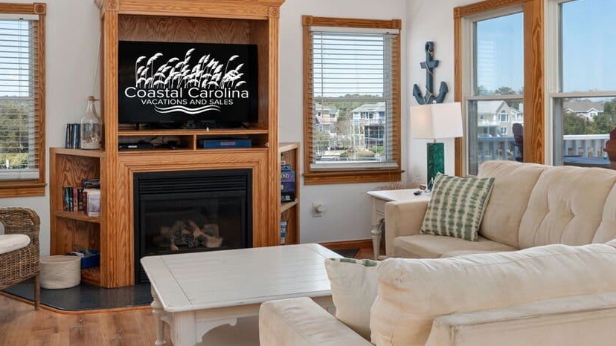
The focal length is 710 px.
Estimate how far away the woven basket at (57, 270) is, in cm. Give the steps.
Endpoints: (38, 275), (81, 275)
Actual span ≈ 29.7 cm
Span in the image = 81 - 38 = 43 px
Distance from the camera = focal length · actual span / span in the image = 710 · 29.7 / 43 = 490.4 cm
